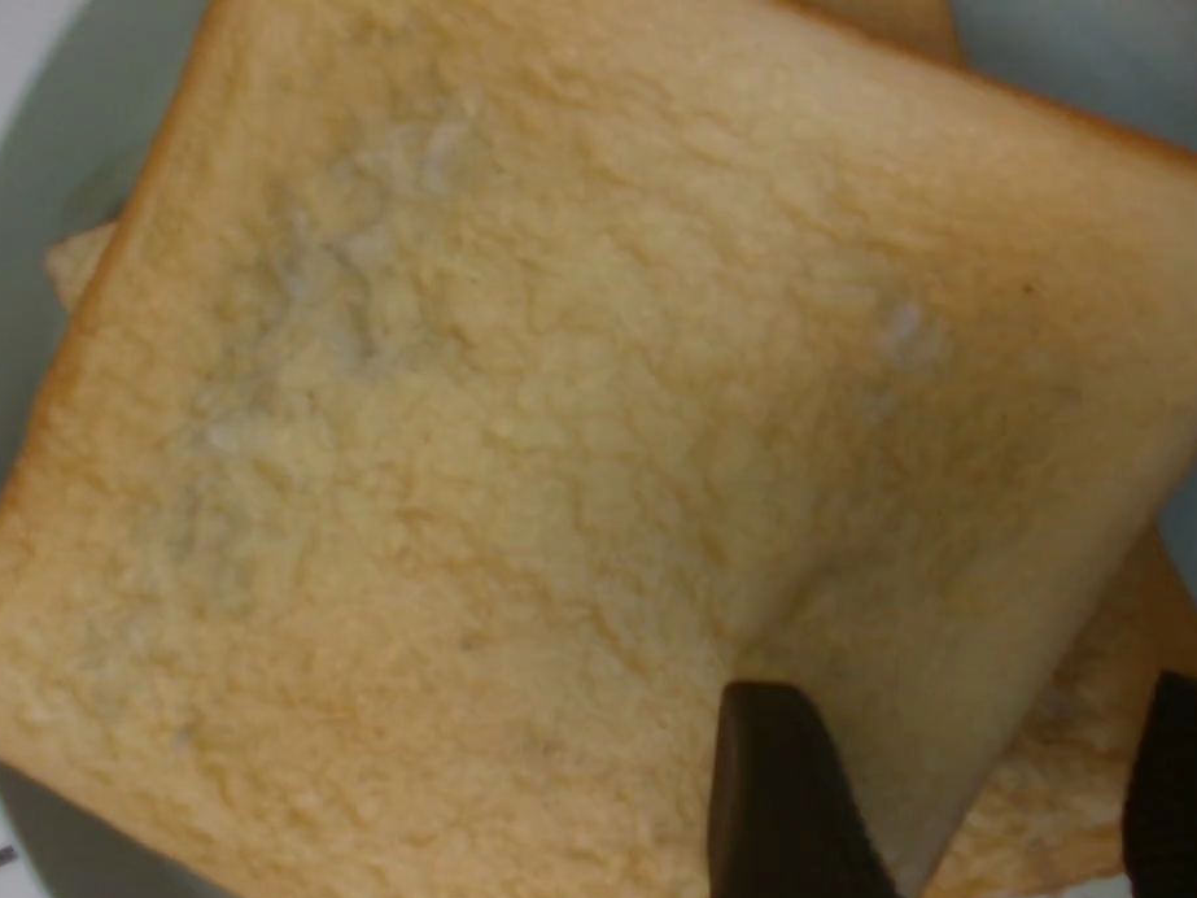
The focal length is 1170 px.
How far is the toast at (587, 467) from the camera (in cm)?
12.1
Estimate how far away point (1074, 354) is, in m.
0.109
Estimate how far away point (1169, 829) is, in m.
0.112
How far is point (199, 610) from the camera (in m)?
0.127
